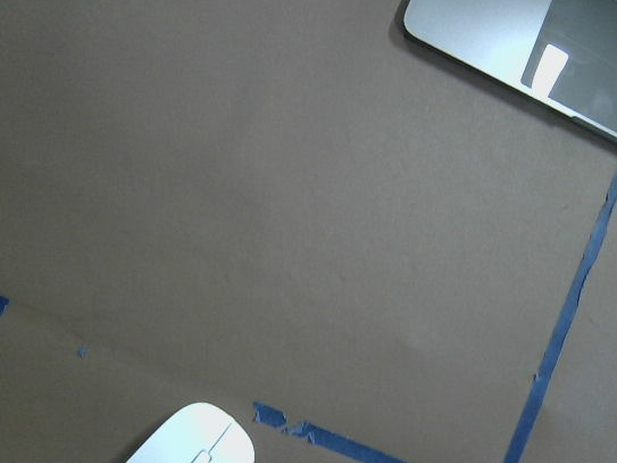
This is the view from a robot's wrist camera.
Operator: What's the 3D distance the spot at pixel (392, 153) to the spot at pixel (466, 132)?
Robot: 5.1 cm
Operator: What's the distance from my viewpoint to the spot at pixel (581, 242)?
Robot: 33.8 cm
Operator: From this vantage point, how far off is the spot at pixel (466, 132)?
Robot: 33.3 cm
